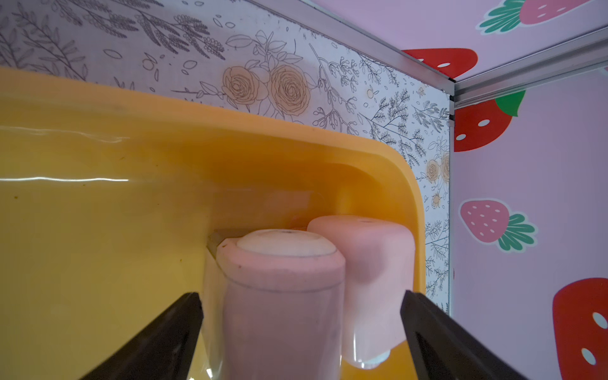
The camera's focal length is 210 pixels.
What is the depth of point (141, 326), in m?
0.13
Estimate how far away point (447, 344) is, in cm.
7.1
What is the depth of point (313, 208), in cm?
18.5
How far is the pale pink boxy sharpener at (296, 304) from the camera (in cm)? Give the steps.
Real span ~ 4.8 cm
Edge pixels: (223, 304), (343, 304)
Apparent span = 343 - 223 = 120 px
Distance from the camera = focal length * real span / apparent span = 210 * 4.8 / 120 = 8.4 cm
